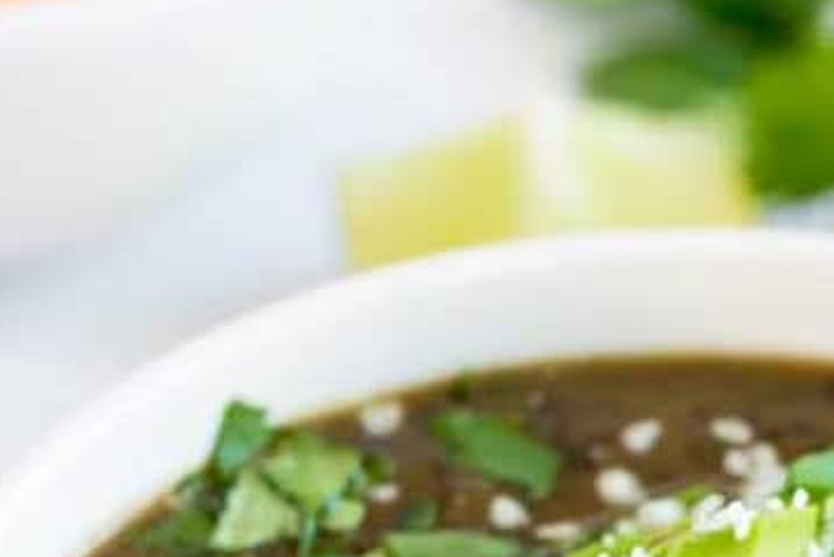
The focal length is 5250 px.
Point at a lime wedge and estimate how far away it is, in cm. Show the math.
Pixel: (544, 181)
Opposite edges: (345, 204), (738, 153)
Size in pixels = √((738 − 345)² + (204 − 153)²) = 396 px
Real size ≈ 5.0 cm
Depth = focal length × real size ÷ size in pixels = 5250 × 5.0 ÷ 396 = 66.3 cm
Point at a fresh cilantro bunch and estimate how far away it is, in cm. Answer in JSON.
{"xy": [740, 21], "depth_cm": 73.1}
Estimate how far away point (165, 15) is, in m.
0.64
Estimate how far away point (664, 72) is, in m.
0.72
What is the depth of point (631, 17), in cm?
75.2
